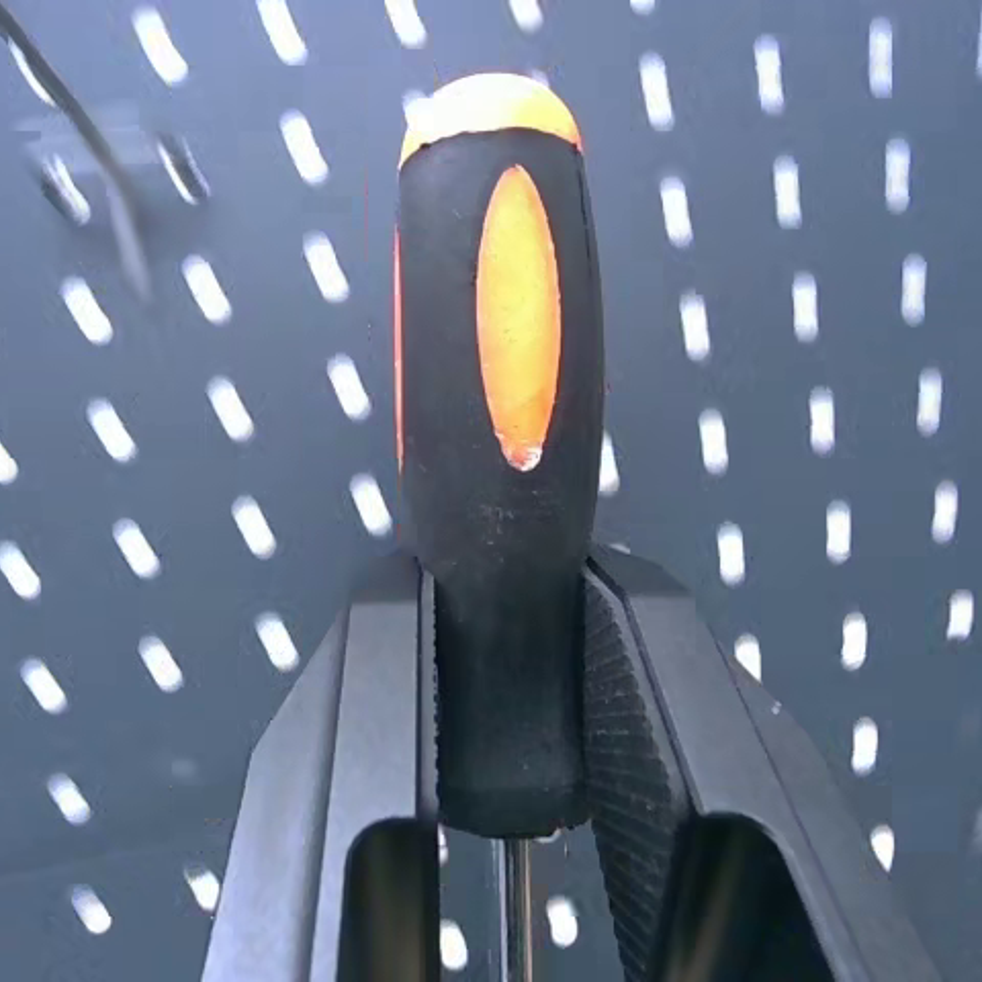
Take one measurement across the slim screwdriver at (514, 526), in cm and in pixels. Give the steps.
True size ≈ 1.9 cm
Endpoints: (412, 526), (590, 526)
Size in the image = 590 − 412 = 178 px
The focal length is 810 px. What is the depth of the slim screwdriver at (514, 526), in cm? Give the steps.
Depth = focal length × true size / size in the image = 810 × 1.9 / 178 = 8.6 cm
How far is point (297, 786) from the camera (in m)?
0.063
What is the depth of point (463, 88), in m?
0.083
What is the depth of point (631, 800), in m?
0.071
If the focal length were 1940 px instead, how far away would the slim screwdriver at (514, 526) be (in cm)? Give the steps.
Depth = focal length × true size / size in the image = 1940 × 1.9 / 178 = 20.7 cm
